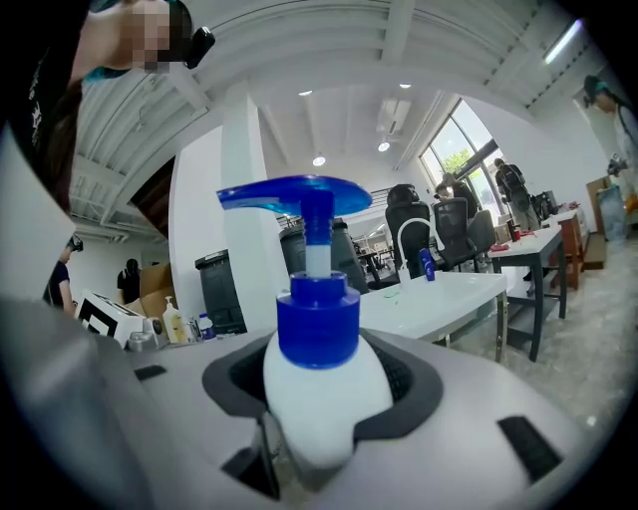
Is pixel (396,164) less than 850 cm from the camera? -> Yes
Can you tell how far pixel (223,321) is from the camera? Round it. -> About 1.00 m
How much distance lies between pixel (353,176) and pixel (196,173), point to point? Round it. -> About 6.20 m
